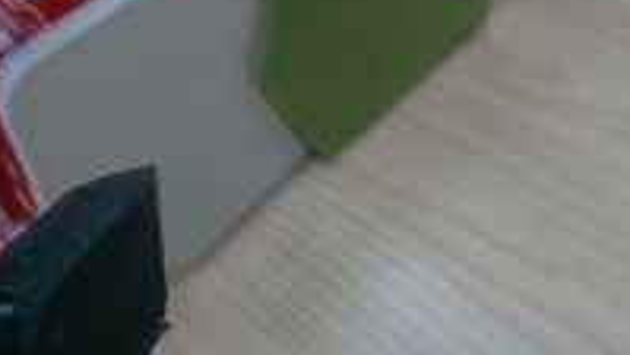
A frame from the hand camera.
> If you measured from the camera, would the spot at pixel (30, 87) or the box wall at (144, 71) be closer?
the spot at pixel (30, 87)
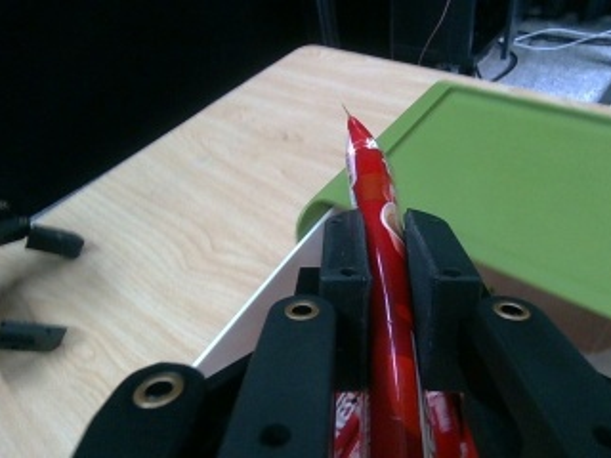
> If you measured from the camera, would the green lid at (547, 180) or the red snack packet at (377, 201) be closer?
the red snack packet
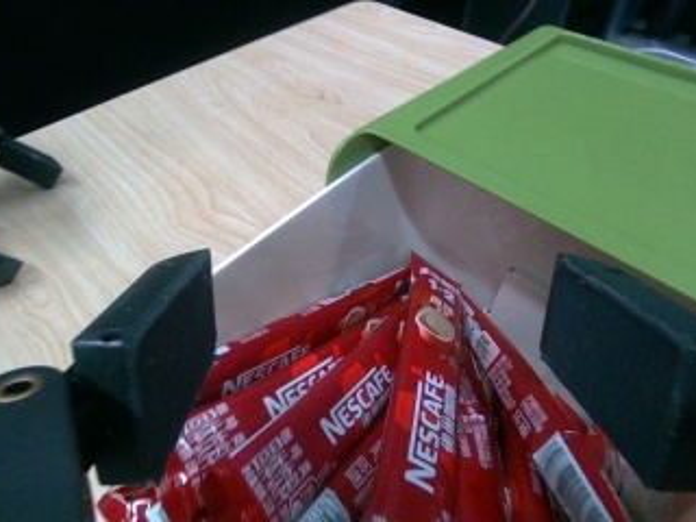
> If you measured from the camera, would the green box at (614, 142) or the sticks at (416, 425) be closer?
the sticks
